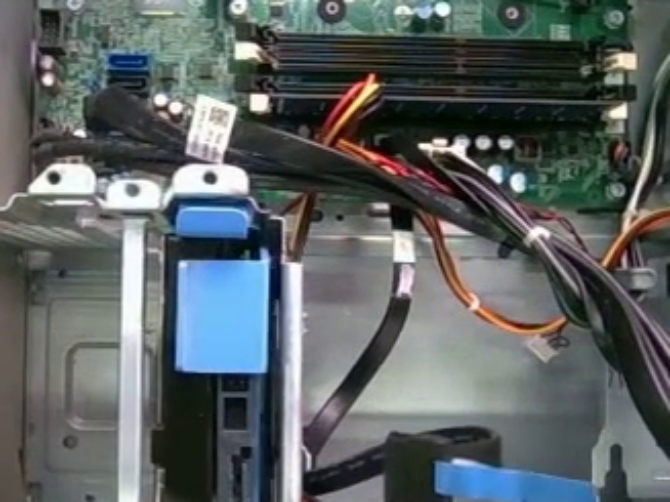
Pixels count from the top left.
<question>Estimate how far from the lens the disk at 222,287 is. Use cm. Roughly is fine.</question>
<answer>19cm, roughly.</answer>
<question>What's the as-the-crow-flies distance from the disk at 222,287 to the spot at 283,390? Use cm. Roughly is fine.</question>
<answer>3cm or so.</answer>
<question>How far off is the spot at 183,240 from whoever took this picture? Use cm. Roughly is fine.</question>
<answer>It's about 19cm away.</answer>
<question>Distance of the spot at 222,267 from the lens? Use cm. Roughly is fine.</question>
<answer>Maybe 19cm.</answer>
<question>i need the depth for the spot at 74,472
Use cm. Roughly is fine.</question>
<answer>Estimated at 32cm.</answer>
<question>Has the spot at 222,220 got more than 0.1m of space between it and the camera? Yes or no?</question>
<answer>yes</answer>
